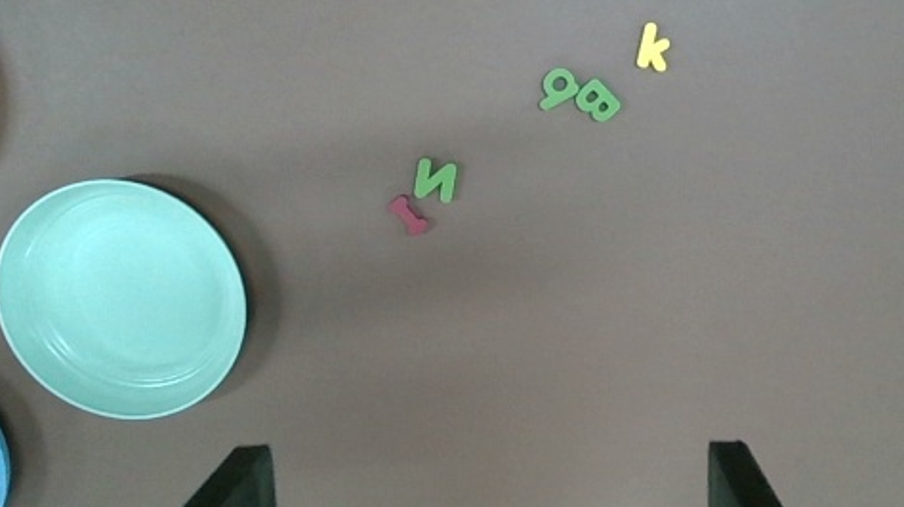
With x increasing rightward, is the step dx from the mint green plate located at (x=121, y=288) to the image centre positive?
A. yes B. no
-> A
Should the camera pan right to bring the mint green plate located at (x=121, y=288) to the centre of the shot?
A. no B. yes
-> A
